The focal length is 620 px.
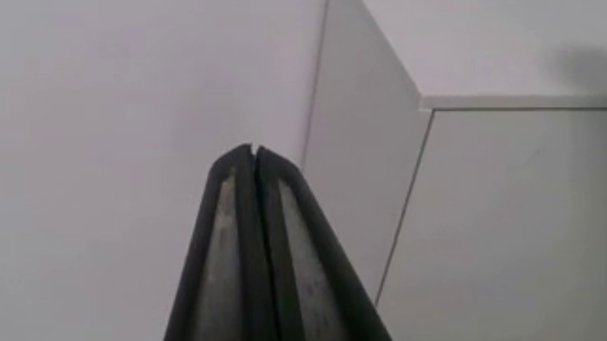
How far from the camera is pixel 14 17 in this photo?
586 millimetres

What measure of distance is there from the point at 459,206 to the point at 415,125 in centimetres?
7.7

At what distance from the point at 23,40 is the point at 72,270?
1.134 feet

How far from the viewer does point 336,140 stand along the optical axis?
60.6 cm

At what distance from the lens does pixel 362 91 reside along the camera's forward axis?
51.8 centimetres

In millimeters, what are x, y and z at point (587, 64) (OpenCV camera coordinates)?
(191, -72, 459)

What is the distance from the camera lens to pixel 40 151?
27.02 inches

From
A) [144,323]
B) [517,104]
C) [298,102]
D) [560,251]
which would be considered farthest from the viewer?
[144,323]

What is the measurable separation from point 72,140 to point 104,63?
0.355 ft

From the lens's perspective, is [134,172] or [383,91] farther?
[134,172]

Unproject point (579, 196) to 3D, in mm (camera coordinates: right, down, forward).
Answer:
(196, 20, 479)

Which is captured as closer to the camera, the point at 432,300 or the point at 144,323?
the point at 432,300

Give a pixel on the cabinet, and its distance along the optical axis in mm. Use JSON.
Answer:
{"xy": [508, 17], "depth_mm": 514}

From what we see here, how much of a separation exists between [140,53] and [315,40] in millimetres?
185

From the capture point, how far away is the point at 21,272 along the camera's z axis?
31.35 inches

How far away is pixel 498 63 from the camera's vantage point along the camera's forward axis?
0.445 m

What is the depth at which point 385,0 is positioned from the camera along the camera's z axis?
1.718 ft

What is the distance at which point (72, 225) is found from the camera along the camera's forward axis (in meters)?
0.761
